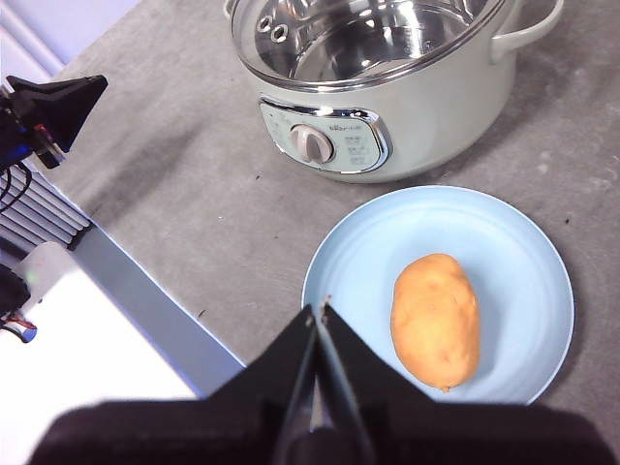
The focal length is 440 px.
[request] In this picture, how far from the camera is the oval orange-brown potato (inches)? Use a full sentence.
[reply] The distance from the camera to the oval orange-brown potato comes out to 11.4 inches.
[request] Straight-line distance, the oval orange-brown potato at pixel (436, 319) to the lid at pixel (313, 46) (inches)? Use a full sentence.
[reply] Going straight from the oval orange-brown potato at pixel (436, 319) to the lid at pixel (313, 46) covers 12.5 inches.
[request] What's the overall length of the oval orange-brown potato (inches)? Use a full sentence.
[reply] Measured along its longest side, the oval orange-brown potato is about 3.6 inches.
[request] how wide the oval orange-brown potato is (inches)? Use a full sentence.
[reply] The width across the oval orange-brown potato works out to 2.3 inches.
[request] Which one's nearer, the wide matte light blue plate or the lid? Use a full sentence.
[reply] Weighing the wide matte light blue plate against the lid for camera distance, the nearer is the wide matte light blue plate.
